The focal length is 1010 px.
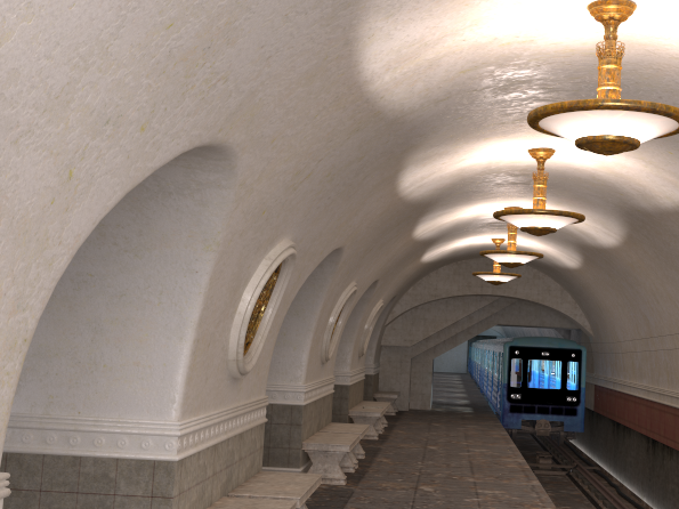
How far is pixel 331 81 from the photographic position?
20.0ft

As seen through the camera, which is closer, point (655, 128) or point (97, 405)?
point (655, 128)

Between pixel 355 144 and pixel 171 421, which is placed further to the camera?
pixel 355 144

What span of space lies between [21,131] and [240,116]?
2.00 m

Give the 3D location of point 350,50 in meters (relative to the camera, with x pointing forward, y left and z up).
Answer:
(5.77, -0.07, 1.17)

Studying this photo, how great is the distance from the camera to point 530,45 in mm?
7011

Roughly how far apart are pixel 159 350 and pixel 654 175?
6123mm

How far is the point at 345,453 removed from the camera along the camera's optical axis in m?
12.9

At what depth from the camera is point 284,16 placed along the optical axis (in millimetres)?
4724

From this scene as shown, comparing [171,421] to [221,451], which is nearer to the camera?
[171,421]

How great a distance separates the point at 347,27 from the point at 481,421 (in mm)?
19760

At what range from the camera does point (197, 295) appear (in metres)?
6.88

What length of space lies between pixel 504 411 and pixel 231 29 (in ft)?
74.8

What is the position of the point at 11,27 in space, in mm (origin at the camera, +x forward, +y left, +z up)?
(3105, 974, 678)

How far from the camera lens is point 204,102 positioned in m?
4.85

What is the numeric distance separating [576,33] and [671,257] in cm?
750

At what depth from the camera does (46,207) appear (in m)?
4.00

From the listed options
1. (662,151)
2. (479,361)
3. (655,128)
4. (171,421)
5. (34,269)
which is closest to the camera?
(34,269)

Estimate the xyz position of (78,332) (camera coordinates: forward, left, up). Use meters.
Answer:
(7.04, 1.76, -0.52)

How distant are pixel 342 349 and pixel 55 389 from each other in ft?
39.4

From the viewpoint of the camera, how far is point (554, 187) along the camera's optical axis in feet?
44.1

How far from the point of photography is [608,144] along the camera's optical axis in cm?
602

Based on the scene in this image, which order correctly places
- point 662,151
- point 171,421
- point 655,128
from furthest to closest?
point 662,151 → point 171,421 → point 655,128
